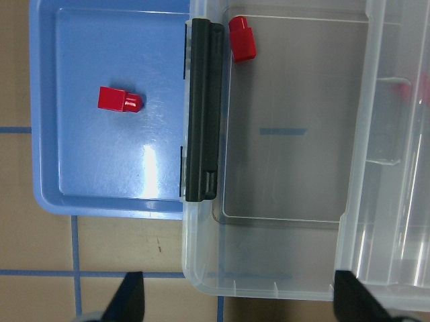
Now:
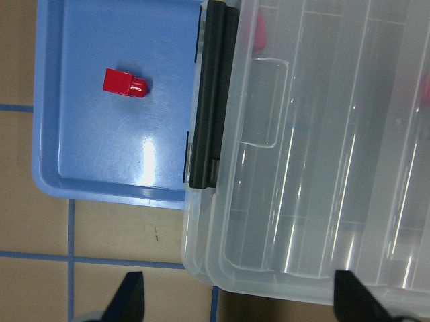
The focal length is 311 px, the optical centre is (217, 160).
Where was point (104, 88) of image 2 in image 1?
[99, 106]
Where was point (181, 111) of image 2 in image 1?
[175, 122]
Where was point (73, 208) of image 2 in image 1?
[76, 224]
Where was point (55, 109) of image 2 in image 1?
[53, 129]
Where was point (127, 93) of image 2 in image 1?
[122, 109]
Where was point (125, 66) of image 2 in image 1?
[119, 83]
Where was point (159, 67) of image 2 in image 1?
[152, 81]
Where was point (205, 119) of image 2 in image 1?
[197, 134]
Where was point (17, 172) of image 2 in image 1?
[20, 192]
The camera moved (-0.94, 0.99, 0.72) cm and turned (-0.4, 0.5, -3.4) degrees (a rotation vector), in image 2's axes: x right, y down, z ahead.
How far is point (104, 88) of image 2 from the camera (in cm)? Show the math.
Match in image 1: (99, 106)
Lens distortion: small
Without the rotation = (99, 106) rotated by (0.4, -0.5, 3.4) degrees = (99, 97)
Shift in y = 97 - 88 = 9 px, too small to triangulate
Depth ≈ 43.5 cm
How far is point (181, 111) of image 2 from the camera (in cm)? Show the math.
Match in image 1: (175, 122)
Lens distortion: small
Without the rotation = (175, 122) rotated by (0.4, -0.5, 3.4) degrees = (175, 117)
Shift in x = 175 - 181 = -6 px, too small to triangulate
Depth ≈ 47.1 cm
